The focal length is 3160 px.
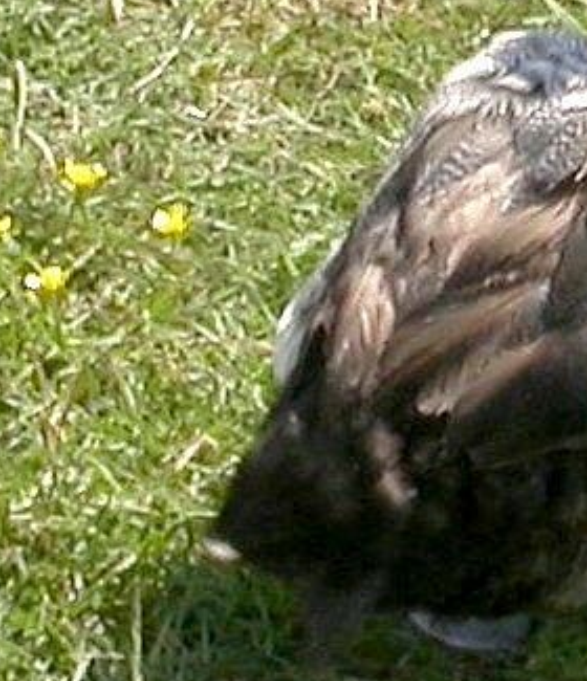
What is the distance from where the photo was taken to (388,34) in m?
5.40

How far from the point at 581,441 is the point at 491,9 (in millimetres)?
1637

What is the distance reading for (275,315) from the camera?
190 inches

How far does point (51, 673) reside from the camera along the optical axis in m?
4.26

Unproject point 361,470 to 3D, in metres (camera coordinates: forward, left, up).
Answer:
(3.90, -0.08, -0.16)

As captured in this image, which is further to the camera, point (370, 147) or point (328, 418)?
point (370, 147)

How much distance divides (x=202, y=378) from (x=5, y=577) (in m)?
0.50

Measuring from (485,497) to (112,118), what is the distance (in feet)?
4.86

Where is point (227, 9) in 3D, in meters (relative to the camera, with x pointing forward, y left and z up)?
(5.47, 0.11, 0.57)

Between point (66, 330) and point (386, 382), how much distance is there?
961 millimetres

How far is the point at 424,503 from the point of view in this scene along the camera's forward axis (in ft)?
12.9

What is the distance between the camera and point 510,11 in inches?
213

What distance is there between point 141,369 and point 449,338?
2.93ft

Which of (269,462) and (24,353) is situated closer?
(269,462)

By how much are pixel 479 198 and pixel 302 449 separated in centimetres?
41

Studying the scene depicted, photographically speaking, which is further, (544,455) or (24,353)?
(24,353)

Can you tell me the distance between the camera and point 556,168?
4.06 m

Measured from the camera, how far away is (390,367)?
3916 mm

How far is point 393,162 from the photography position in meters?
4.35

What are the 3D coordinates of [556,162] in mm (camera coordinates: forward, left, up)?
(4070, -340, 230)

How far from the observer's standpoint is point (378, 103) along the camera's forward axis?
5.26 meters
